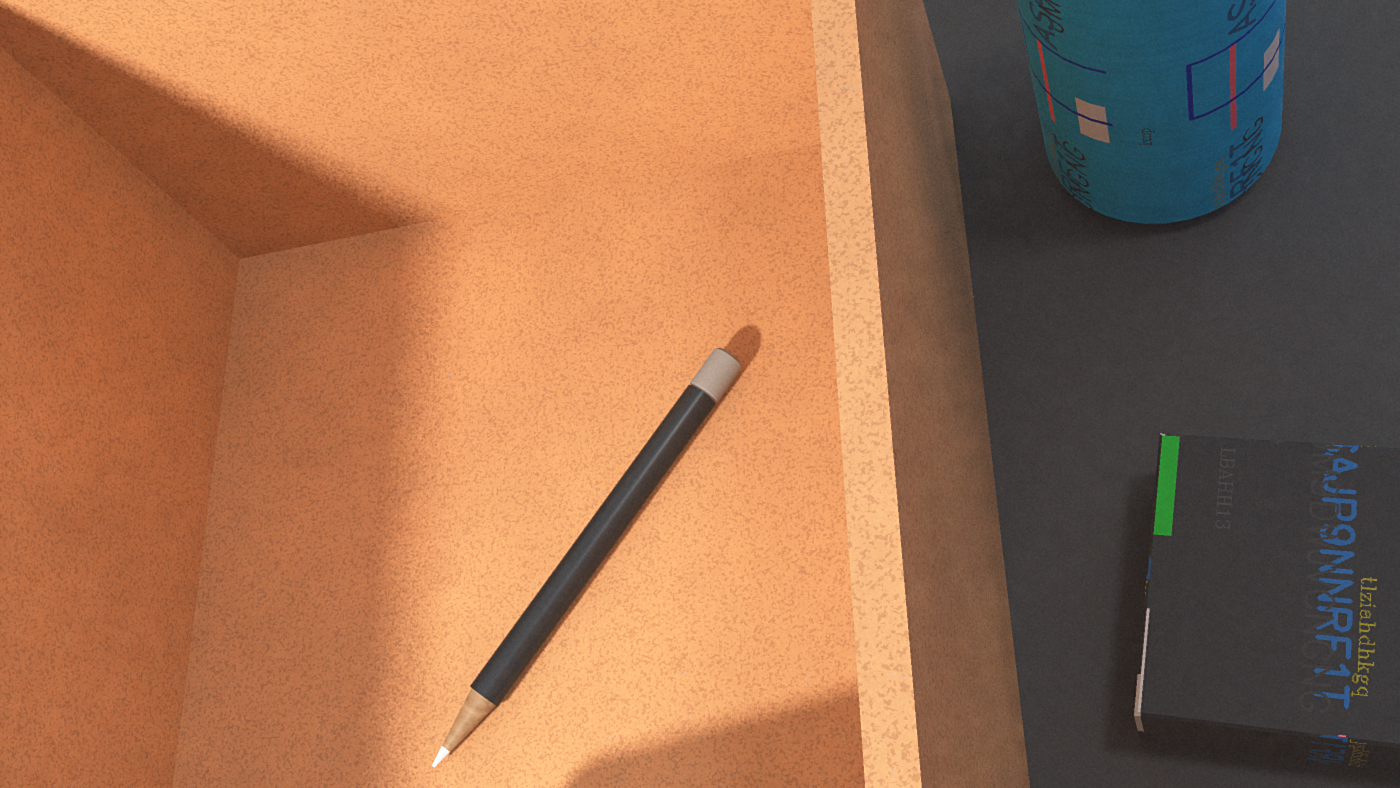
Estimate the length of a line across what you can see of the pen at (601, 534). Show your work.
Actual size ~ 14.5 cm
Edges: (433, 766), (732, 354)
Size in the image = sqrt((732 - 433)**2 + (766 - 354)**2) = 509 px
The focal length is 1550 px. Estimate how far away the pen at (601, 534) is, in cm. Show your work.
Depth = focal length * actual size / size in the image = 1550 * 14.5 / 509 = 44.2 cm
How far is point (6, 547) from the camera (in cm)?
41.2
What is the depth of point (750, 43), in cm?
44.7
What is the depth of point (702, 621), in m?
0.435
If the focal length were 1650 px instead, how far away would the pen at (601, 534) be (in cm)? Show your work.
Depth = focal length * actual size / size in the image = 1650 * 14.5 / 509 = 47.0 cm
